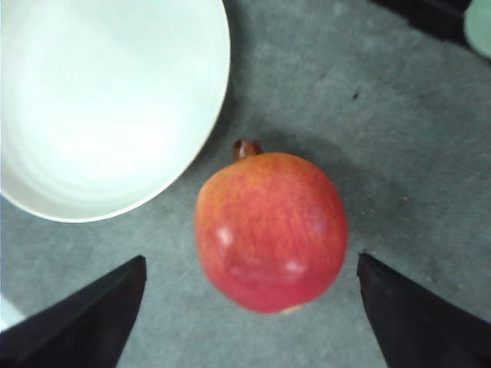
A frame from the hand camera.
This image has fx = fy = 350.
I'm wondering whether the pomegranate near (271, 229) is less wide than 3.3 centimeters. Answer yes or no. No.
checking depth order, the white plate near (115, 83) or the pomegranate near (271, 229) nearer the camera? The pomegranate.
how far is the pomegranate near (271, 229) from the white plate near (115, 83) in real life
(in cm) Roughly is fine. 17 centimeters.
